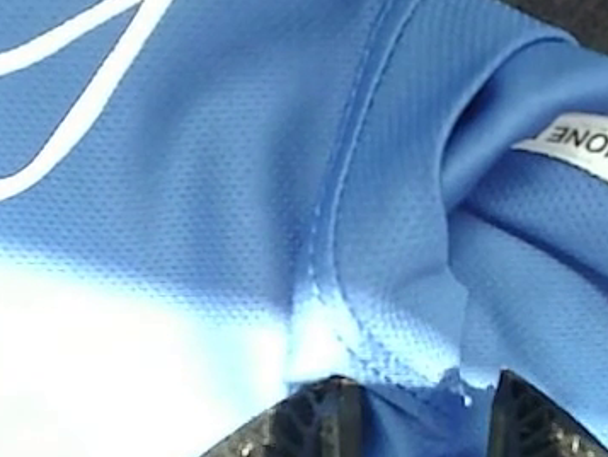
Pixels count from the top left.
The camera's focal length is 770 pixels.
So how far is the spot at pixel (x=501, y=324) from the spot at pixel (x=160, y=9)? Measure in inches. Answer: 3.0
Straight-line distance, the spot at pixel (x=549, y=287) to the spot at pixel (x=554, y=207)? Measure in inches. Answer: 0.6
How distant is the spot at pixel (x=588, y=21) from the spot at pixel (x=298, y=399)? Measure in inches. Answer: 3.4
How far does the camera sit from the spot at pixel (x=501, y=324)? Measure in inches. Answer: 5.1
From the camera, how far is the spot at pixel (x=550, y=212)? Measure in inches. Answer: 5.0
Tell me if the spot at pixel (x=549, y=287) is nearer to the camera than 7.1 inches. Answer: Yes
